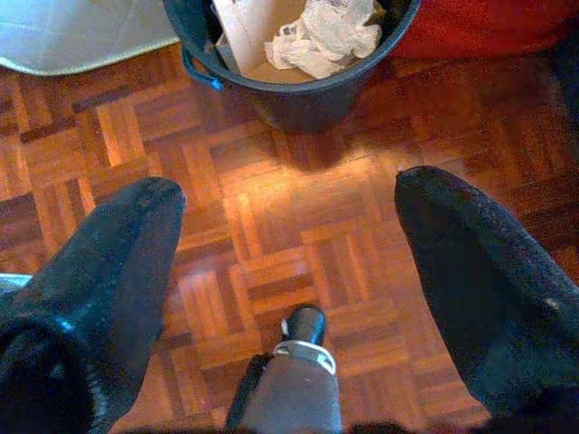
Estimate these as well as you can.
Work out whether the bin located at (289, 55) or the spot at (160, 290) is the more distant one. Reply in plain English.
Of the bin located at (289, 55) and the spot at (160, 290), the camera is farther from the bin located at (289, 55).
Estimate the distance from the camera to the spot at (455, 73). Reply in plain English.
The distance from the camera to the spot at (455, 73) is 62.3 centimetres.
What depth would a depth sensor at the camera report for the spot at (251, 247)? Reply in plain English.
Relative to the camera, the spot at (251, 247) sits at a depth of 65.6 centimetres.
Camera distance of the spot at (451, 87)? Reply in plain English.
The spot at (451, 87) lies at roughly 62.6 centimetres from the camera.
